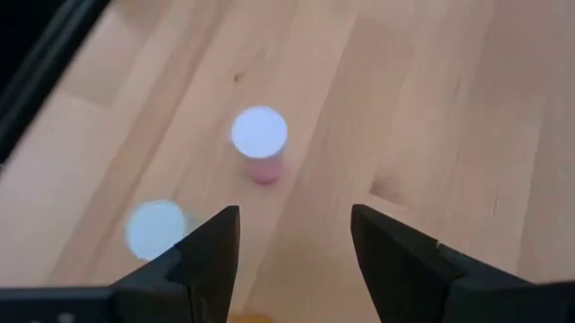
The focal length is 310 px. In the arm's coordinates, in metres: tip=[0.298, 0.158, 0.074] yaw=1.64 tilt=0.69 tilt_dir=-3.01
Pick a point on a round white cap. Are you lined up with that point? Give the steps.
Round white cap: pixel (156, 227)
Where the gripper would land if lowered vertically: (295, 243)
Error right in the picture ≈ -0.057 m
Error up in the picture ≈ 0.000 m
Picture right, in the arm's axes = (cos(yaw), sin(yaw)) = (cos(1.64), sin(1.64)) = (-0.069, 0.998)
Picture up, in the arm's axes = (-sin(yaw), cos(yaw)) = (-0.998, -0.069)
Move = error right × picture right + error up × picture up = -0.057 × (-0.069, 0.998) + 0.000 × (-0.998, -0.069) = (0.004, -0.057) m
New position = tip + move = (0.298, 0.158) + (0.004, -0.057) = (0.302, 0.101) m
Distance to move = √(0.004² + (-0.057)²) = 0.057 m
Lined up (within 0.02 m)? 0.057 ≥ 0.02, so no
